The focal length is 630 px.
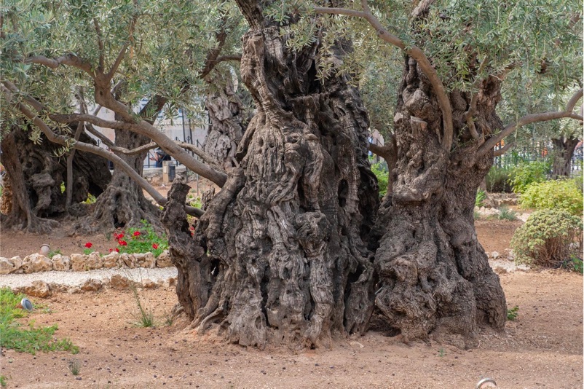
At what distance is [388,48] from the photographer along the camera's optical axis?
628 cm

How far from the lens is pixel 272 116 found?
6.23m

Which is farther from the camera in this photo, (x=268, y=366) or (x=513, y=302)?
(x=513, y=302)

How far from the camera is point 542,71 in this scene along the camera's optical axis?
18.0 feet

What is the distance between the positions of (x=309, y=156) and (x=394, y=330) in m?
1.95

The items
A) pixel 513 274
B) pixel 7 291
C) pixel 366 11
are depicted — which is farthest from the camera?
pixel 513 274

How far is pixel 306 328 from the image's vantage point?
5746 millimetres

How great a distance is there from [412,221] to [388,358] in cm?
150

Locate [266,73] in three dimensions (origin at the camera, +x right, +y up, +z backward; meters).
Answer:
(-0.26, 1.20, -6.24)

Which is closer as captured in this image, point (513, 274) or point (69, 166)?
point (513, 274)

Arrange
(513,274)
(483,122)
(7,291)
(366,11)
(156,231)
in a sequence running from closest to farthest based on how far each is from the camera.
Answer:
(366,11) < (483,122) < (7,291) < (513,274) < (156,231)

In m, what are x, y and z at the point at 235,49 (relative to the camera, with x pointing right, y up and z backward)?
(-0.83, 2.12, -9.21)

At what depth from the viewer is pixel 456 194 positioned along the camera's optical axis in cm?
664

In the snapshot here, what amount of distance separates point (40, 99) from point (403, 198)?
4.46m

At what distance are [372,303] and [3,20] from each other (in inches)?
163

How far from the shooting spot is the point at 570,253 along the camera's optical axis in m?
10.7

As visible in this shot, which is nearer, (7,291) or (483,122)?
(483,122)

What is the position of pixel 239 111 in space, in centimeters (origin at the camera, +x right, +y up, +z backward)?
(-106, 170, -1283)

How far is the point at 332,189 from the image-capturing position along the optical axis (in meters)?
6.39

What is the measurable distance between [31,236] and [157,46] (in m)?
6.99

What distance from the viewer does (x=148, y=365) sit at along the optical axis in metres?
5.29

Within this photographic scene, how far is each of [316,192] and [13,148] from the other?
8242 millimetres

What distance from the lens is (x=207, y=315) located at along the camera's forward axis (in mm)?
6176
